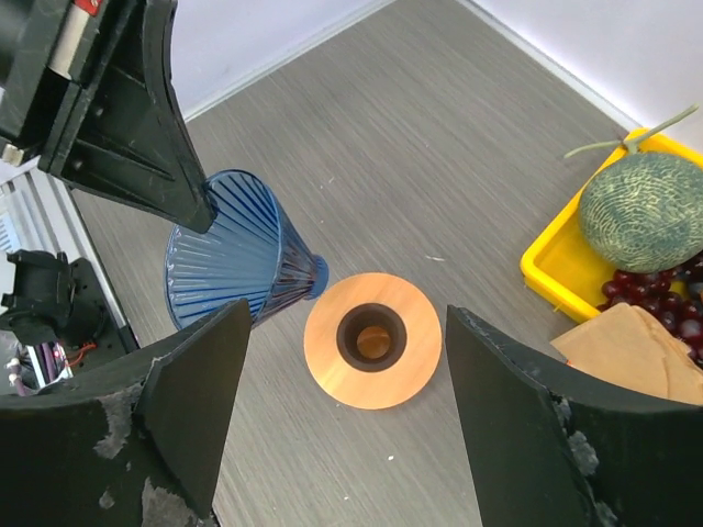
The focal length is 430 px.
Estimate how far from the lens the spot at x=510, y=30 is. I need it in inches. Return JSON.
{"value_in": 27.0}

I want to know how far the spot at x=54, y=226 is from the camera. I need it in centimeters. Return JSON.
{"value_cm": 63.7}

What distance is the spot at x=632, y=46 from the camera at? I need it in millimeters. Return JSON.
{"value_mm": 545}

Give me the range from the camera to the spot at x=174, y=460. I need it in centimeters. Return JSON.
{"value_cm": 9.1}

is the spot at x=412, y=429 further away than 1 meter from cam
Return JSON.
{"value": false}

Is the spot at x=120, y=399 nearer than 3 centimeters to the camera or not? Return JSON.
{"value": false}

